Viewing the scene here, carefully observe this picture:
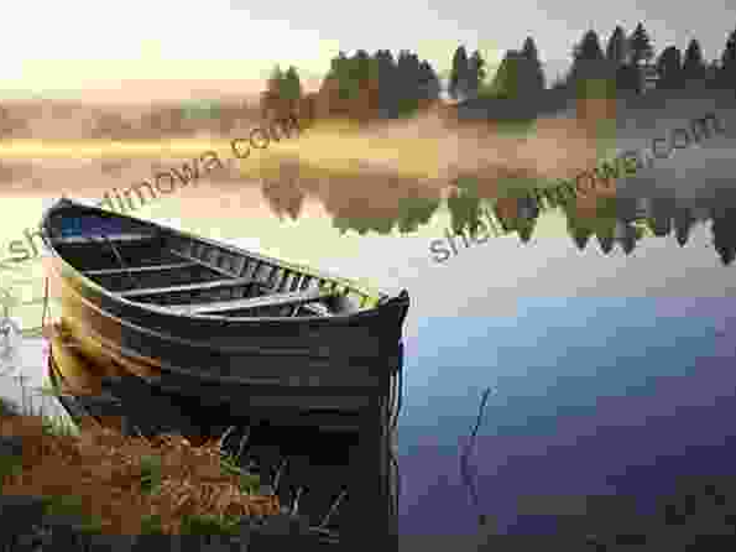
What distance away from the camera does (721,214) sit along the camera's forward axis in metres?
39.1

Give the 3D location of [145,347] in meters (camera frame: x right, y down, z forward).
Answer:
(-3.29, 1.05, 10.75)

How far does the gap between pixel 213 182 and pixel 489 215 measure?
39.7 metres

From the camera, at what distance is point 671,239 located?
31026 mm

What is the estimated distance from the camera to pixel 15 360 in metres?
13.2

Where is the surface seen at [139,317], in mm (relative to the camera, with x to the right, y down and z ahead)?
(-3326, 602, 10575)

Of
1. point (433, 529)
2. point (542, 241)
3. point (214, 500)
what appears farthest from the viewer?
point (542, 241)

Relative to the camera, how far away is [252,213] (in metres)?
43.9

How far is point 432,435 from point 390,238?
22973 millimetres

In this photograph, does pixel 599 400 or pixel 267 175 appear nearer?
pixel 599 400

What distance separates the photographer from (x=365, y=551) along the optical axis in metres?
7.73

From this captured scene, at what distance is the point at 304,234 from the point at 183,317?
25.7 meters

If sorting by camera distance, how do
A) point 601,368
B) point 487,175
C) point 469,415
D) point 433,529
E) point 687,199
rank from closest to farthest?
point 433,529
point 469,415
point 601,368
point 687,199
point 487,175

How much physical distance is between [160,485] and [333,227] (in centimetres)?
3127

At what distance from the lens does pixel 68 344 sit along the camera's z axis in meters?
14.0

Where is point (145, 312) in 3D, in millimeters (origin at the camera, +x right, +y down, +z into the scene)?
(-3167, 519, 10351)

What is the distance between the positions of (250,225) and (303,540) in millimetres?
32003

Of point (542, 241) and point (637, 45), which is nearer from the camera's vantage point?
point (542, 241)

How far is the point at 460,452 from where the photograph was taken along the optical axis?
10.3 metres

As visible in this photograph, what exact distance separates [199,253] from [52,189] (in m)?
45.6

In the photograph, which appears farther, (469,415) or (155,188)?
(155,188)

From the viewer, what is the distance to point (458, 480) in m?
9.48

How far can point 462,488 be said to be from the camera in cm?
926
